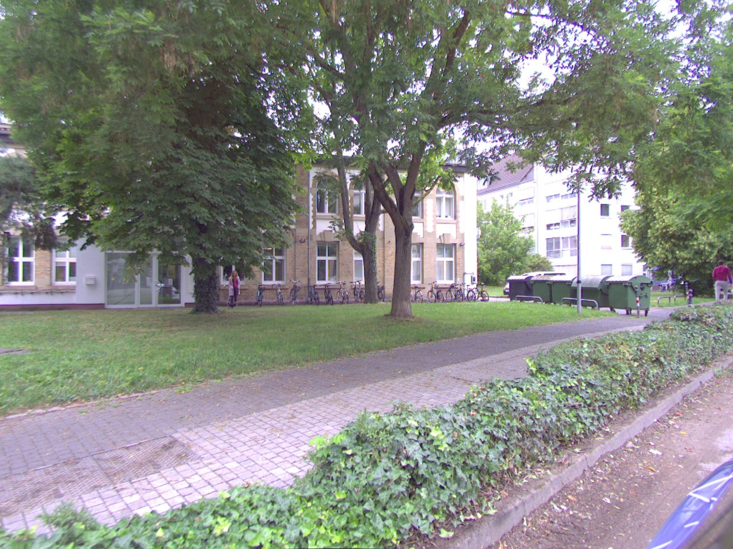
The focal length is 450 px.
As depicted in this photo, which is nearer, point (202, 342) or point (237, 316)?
point (202, 342)

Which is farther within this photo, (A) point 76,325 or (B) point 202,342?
(A) point 76,325

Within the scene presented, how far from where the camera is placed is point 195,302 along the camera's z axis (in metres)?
15.6

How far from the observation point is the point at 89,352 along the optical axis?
698 centimetres

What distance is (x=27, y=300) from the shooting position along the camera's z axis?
1853 centimetres

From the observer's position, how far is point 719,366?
7.08 meters

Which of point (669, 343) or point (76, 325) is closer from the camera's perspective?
point (669, 343)

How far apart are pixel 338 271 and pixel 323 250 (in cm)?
395

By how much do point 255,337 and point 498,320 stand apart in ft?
24.0

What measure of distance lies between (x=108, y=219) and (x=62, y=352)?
3.66 meters

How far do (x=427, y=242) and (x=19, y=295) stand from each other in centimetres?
2001

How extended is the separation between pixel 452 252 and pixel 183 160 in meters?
20.3

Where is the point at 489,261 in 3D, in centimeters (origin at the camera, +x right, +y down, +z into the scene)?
(1119, -110, 4231)

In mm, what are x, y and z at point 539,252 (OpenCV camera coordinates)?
(18515, -2313, 50039)

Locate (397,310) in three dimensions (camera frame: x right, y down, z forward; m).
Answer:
(0.79, 0.92, 12.06)

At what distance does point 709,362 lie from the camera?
23.7 ft

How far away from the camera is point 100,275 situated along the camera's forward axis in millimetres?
19251

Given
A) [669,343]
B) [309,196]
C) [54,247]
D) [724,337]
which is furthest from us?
[309,196]

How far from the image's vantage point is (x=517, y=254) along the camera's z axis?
41749 millimetres

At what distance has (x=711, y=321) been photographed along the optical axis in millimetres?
7675

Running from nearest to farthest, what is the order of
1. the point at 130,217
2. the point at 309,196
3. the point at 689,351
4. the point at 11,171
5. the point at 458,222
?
the point at 689,351, the point at 130,217, the point at 11,171, the point at 309,196, the point at 458,222

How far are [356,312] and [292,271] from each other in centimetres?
988

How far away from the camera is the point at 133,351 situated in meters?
7.55
